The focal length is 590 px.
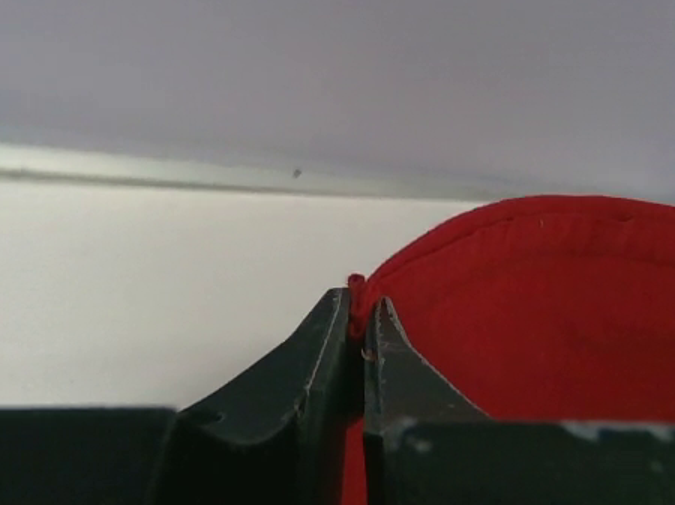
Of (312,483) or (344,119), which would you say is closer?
(312,483)

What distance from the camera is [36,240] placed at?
0.421m

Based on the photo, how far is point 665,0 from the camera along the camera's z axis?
0.410 m

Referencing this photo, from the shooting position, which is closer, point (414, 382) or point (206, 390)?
point (414, 382)

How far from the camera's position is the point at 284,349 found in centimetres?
10.4

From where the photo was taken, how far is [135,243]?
45.2 cm

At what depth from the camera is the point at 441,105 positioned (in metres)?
0.501

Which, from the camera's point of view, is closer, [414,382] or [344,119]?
[414,382]

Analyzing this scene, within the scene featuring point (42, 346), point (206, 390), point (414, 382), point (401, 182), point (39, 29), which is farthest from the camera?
point (401, 182)

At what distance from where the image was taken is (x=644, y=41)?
1.488 feet

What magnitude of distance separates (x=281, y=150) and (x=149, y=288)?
0.561 ft

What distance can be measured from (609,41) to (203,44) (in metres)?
0.309

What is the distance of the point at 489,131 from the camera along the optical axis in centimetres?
56.1

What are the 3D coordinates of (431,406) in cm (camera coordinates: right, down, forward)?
(1.3, 2.0, 7.8)

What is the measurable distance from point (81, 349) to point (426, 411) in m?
0.379

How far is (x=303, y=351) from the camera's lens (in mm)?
102

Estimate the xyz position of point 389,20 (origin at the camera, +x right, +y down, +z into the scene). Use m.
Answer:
(0.035, -0.155, 0.388)

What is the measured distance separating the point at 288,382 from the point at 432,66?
40.1cm

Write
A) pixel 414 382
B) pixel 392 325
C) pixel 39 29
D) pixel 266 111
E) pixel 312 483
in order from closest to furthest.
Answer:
pixel 312 483 < pixel 414 382 < pixel 392 325 < pixel 39 29 < pixel 266 111

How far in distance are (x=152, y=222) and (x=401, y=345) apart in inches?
15.51

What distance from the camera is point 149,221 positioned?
465mm

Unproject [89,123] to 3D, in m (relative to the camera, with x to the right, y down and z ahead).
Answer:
(-0.183, -0.096, 0.446)

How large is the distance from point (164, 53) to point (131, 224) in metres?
0.136
